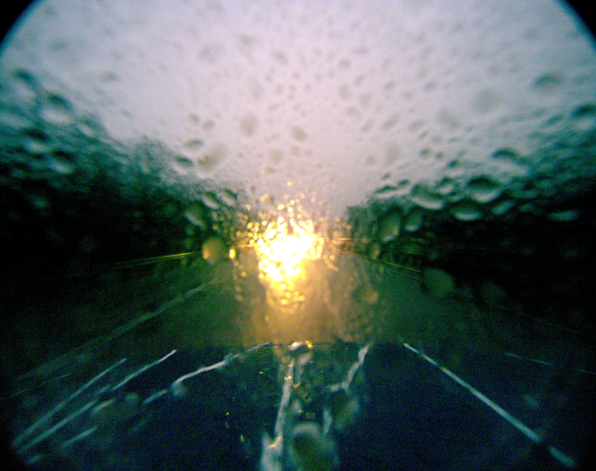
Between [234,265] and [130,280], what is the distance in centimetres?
548

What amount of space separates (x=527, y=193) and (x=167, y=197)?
60.2 metres

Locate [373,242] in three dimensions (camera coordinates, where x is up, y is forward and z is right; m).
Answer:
(-0.42, 17.17, 6.09)

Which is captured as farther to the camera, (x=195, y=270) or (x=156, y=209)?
(x=156, y=209)

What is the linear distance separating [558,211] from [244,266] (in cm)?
3703

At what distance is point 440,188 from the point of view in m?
49.8

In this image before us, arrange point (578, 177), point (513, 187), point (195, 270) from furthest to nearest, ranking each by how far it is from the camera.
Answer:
1. point (513, 187)
2. point (578, 177)
3. point (195, 270)

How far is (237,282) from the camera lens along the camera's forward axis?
8139mm

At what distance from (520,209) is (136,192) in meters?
58.8

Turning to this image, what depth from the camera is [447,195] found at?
161 feet

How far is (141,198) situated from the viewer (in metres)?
35.8

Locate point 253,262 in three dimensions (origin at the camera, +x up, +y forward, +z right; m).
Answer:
(-1.76, 14.79, -3.21)

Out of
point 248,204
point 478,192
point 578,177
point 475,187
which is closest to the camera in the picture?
point 578,177

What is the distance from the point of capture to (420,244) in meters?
10.4

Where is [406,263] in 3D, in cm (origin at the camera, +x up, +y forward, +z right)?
(-127, 1044, 536)

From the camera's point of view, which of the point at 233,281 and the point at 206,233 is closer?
the point at 233,281

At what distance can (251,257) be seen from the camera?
18.9m

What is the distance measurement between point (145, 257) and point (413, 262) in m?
20.5

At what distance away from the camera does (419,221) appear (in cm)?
5656

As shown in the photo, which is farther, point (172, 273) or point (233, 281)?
point (172, 273)

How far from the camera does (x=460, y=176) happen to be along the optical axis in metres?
46.2

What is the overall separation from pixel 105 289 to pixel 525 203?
1758 inches

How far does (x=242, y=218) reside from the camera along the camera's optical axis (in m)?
69.2
